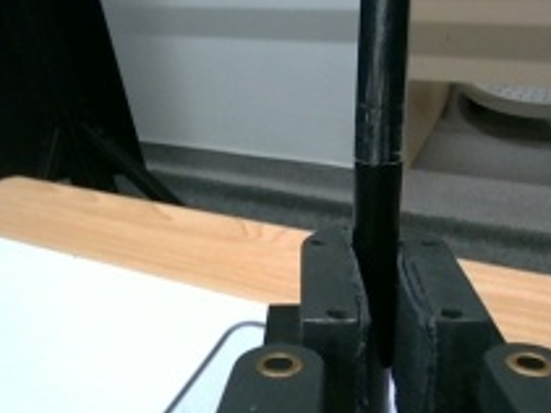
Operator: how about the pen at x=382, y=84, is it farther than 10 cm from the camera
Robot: no
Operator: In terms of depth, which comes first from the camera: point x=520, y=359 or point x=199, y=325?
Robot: Should be point x=520, y=359.
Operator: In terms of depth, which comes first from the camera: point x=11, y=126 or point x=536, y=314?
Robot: Point x=536, y=314 sits closer.
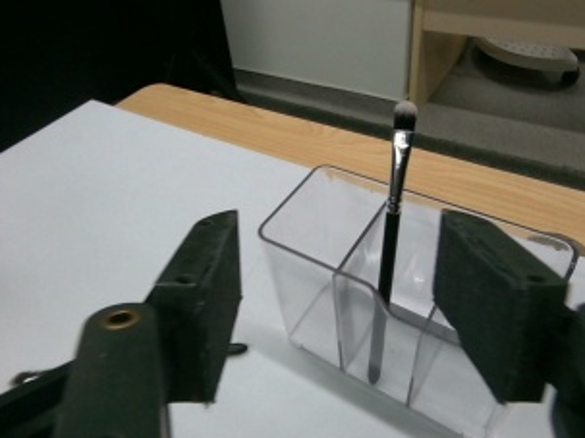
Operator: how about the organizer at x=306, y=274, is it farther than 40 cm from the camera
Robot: no
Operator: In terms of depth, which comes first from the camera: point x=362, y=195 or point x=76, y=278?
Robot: Should be point x=362, y=195.
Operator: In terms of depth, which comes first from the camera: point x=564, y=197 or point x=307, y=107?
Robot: Point x=564, y=197 sits closer.
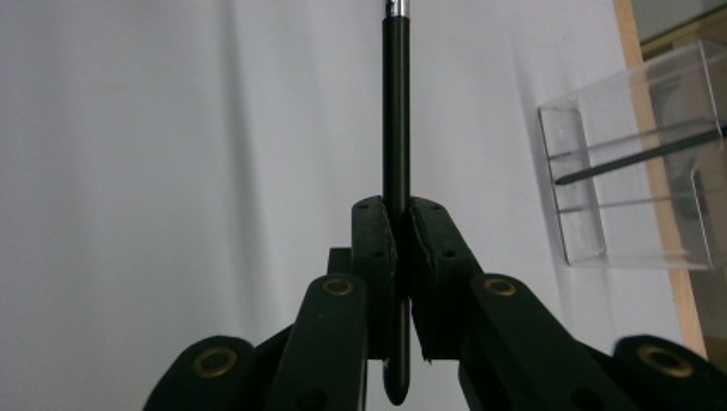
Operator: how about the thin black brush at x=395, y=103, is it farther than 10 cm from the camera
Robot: no
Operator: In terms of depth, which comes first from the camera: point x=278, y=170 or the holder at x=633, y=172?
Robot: Should be point x=278, y=170.
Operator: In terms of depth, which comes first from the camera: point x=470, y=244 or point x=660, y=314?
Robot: Point x=470, y=244 sits closer.
